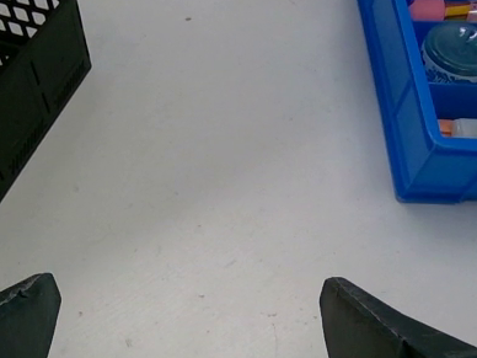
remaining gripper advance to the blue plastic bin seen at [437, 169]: 21 cm
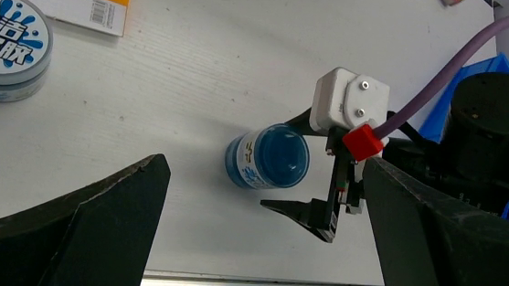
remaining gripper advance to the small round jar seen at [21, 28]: 13 cm
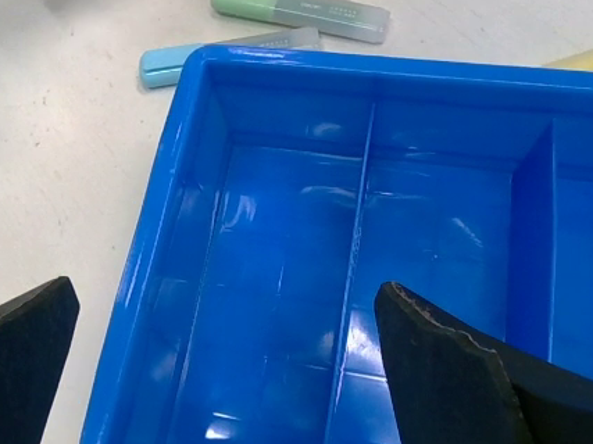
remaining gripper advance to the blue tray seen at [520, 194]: 11 cm
